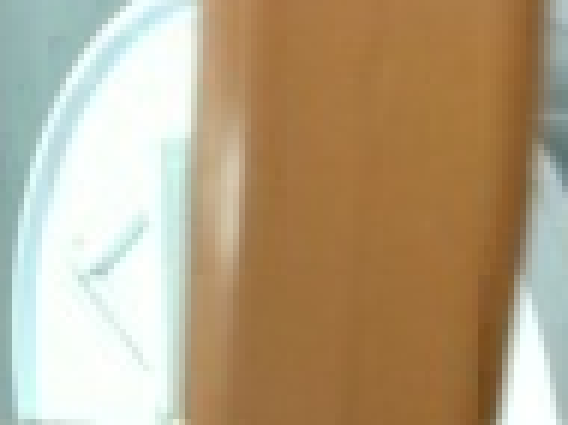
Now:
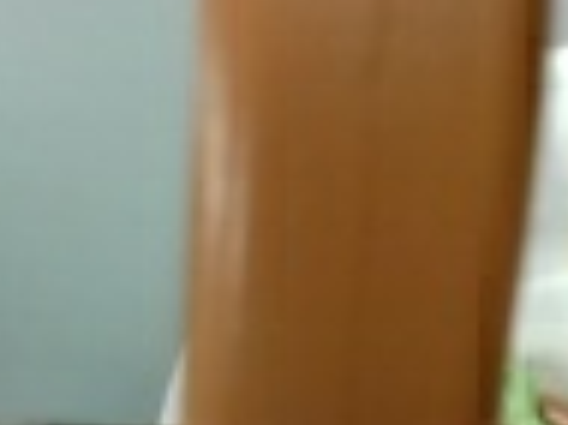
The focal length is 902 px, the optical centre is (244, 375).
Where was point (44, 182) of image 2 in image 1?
out of view
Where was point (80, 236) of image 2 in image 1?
out of view
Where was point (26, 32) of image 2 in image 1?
out of view
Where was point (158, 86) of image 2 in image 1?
out of view
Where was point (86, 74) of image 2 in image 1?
out of view
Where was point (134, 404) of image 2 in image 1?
out of view
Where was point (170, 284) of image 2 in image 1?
out of view
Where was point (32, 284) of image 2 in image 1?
out of view
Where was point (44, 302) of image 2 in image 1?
out of view
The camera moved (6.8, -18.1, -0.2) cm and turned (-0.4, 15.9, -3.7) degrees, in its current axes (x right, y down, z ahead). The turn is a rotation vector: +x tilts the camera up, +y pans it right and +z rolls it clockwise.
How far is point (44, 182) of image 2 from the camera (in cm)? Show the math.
Same point in image 1: out of view, so can't triangulate
Estimated depth: about 28.2 cm
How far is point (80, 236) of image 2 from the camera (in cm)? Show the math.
Same point in image 1: out of view, so can't triangulate
Estimated depth: about 27.9 cm
